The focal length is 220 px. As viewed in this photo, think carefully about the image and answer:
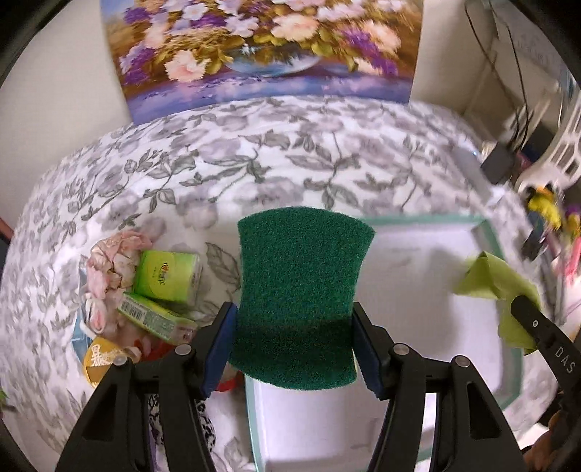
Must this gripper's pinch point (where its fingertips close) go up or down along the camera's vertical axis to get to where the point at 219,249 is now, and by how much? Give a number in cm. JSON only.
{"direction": "up", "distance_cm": 3.5}

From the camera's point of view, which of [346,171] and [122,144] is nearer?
[346,171]

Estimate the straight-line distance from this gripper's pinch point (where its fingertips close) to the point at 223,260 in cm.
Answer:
10.5

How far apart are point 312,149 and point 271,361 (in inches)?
10.20

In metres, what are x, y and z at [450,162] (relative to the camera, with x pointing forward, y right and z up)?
(0.277, 0.265, 0.144)

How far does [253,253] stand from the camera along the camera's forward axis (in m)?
0.117

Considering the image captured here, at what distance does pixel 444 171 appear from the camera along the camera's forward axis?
0.877 ft

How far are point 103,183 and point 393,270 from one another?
44.7 centimetres

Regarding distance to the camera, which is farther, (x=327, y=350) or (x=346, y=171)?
(x=346, y=171)

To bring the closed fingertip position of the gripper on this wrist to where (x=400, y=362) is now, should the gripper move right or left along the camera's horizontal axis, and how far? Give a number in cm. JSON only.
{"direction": "right", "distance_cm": 4.2}

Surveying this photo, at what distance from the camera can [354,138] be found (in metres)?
0.287

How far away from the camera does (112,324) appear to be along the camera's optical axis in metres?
0.137

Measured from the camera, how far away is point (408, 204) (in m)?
0.238

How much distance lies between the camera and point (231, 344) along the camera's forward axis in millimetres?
103

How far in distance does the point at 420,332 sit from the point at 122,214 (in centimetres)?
38.0

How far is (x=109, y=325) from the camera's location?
133 millimetres

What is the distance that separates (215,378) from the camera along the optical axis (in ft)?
0.246

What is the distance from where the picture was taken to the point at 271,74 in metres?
0.310

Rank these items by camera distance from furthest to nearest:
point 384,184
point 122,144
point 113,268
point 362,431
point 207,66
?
1. point 122,144
2. point 207,66
3. point 384,184
4. point 113,268
5. point 362,431

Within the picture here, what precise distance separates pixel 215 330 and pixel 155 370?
0.109 ft

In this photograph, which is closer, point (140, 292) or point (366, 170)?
point (140, 292)

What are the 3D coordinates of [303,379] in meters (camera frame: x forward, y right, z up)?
(0.097, 0.007, -0.065)

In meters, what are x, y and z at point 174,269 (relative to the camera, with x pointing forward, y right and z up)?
(0.182, -0.103, -0.018)

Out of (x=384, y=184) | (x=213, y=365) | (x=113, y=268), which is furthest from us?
(x=384, y=184)

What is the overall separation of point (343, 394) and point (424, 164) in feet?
1.031

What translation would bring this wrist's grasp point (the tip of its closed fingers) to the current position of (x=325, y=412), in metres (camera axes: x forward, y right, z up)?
(0.017, 0.031, -0.101)

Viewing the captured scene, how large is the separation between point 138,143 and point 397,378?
47.1cm
